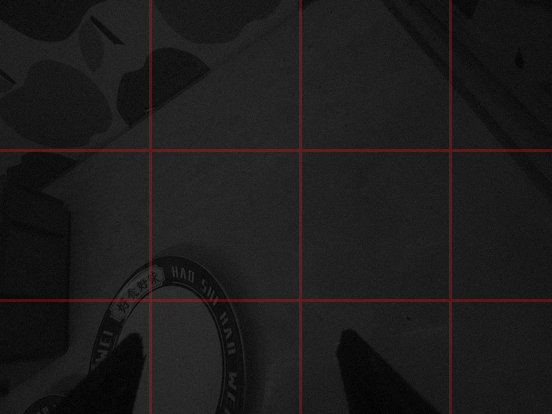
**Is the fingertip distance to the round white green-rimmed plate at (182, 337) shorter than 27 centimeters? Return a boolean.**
true

